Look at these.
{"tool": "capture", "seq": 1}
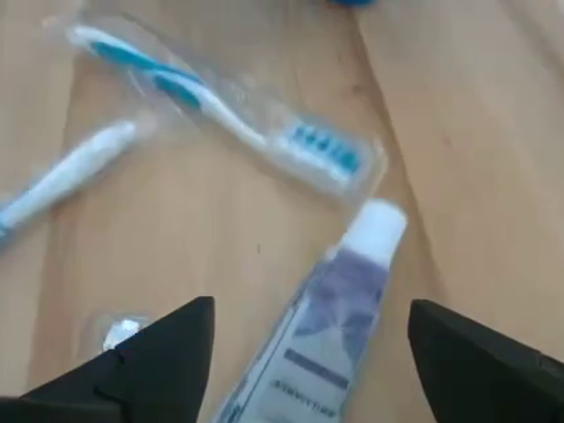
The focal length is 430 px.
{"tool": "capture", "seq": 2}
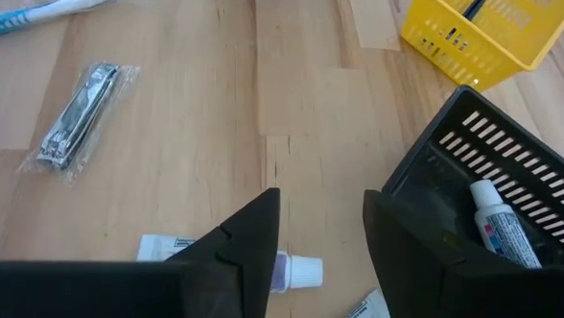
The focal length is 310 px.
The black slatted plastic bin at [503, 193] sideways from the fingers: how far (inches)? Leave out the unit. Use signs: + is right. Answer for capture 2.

5.6

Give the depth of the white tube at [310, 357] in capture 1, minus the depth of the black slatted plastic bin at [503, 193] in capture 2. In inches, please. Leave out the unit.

-4.4

